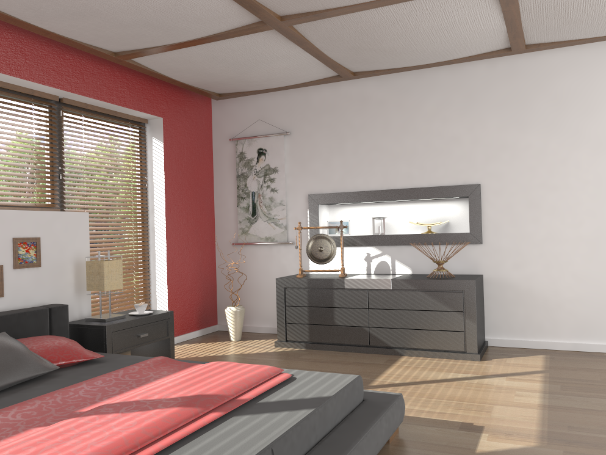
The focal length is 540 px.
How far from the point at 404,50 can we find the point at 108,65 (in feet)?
7.80

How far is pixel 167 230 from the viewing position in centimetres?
502

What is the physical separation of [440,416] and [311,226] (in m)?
2.65

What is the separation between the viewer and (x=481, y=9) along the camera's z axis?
11.1 feet

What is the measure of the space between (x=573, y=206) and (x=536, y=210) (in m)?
0.27

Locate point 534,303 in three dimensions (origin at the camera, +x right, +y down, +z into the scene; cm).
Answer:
(189, 62, 441)

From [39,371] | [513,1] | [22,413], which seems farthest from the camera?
[513,1]

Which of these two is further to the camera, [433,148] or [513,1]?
[433,148]

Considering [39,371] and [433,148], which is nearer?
[39,371]

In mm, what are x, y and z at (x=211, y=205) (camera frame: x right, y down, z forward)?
(-960, -230, 5681)

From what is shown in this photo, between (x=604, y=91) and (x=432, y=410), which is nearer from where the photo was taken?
(x=432, y=410)

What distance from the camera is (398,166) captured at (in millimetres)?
4889

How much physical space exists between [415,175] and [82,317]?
298 cm

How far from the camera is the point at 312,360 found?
4228 mm

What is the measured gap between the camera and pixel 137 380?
2504 mm

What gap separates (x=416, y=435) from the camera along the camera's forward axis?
103 inches

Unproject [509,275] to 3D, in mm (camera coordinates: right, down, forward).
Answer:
(1721, 396, 4494)

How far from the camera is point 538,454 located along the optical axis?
2.36 m

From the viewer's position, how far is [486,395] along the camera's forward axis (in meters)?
3.21

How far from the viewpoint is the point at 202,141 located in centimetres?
557

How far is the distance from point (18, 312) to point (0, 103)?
1.52 m

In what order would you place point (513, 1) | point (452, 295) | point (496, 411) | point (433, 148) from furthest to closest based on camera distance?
point (433, 148) → point (452, 295) → point (513, 1) → point (496, 411)

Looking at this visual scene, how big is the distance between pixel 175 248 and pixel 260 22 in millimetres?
2387
